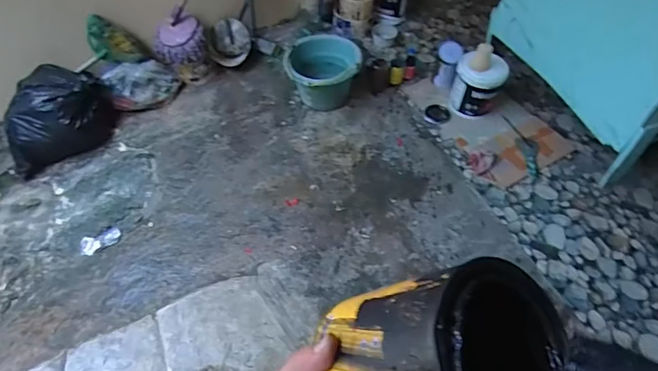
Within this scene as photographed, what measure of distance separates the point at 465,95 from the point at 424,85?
214mm

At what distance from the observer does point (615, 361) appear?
0.749 ft

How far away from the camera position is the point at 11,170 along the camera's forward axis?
1.840 meters

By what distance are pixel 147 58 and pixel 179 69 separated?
0.458 ft

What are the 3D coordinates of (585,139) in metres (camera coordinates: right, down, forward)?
(0.977, -0.176, 1.777)

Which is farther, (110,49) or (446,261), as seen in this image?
(110,49)

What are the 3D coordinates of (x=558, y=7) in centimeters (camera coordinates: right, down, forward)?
(77.4, -60.1, 157.2)

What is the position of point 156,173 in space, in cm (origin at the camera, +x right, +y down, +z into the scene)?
(-64.3, -4.6, 173.6)

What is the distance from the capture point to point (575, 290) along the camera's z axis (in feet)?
4.540

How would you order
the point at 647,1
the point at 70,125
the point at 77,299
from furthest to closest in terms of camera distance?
1. the point at 70,125
2. the point at 77,299
3. the point at 647,1

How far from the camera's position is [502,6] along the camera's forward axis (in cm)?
177.7

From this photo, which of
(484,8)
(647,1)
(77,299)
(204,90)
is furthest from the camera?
(484,8)

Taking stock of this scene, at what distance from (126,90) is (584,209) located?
69.14 inches

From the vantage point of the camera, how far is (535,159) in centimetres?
168.3

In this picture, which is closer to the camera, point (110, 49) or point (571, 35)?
point (571, 35)

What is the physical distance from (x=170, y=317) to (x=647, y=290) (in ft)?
4.687

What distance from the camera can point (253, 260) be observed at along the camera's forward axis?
1.500m

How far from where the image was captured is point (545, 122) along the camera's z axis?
1.795m

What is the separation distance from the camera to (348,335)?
0.948 ft

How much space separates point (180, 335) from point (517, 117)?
4.707ft

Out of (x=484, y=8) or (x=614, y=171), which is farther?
(x=484, y=8)

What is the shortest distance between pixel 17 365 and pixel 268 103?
1.215m

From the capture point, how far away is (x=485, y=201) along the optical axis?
1584 mm
